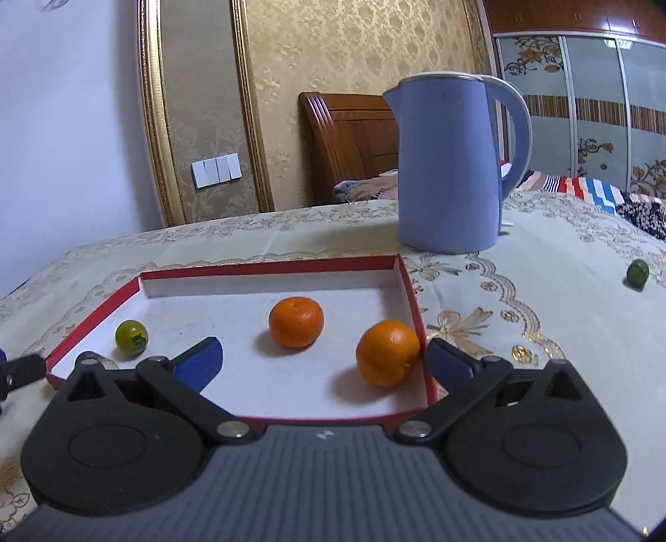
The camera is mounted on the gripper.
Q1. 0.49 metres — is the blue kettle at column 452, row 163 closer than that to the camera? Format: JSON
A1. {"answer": true}

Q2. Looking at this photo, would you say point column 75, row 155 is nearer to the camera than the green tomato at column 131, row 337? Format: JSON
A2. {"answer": false}

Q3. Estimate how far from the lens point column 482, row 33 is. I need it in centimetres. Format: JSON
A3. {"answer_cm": 196.7}

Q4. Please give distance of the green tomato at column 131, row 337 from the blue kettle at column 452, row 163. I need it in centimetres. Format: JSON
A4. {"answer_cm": 39.5}

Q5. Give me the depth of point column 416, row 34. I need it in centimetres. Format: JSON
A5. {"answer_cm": 153.2}

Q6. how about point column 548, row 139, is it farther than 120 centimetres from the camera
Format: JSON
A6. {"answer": true}

